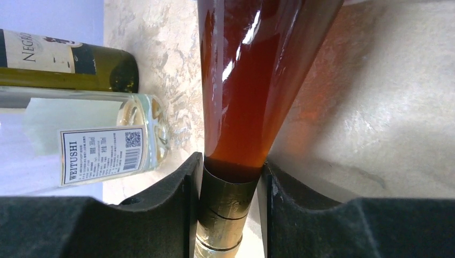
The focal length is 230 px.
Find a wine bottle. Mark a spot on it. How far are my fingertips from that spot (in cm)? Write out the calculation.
Where the fingertips would meet: at (229, 156), depth ≈ 15.0 cm
Wine bottle: at (82, 137), depth ≈ 18.1 cm
Ahead = object depth − fingertip depth = 18.1 − 15.0 = 3.1 cm
Right of the fingertips ≈ -11.5 cm
Down from the fingertips ≈ -1.2 cm
Total distance = √(ahead² + right² + down²) = √(3.1² + (-11.5)² + (-1.2)²) = 12.0 cm
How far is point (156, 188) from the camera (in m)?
0.088
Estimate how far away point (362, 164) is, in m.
0.109
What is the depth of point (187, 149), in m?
0.215
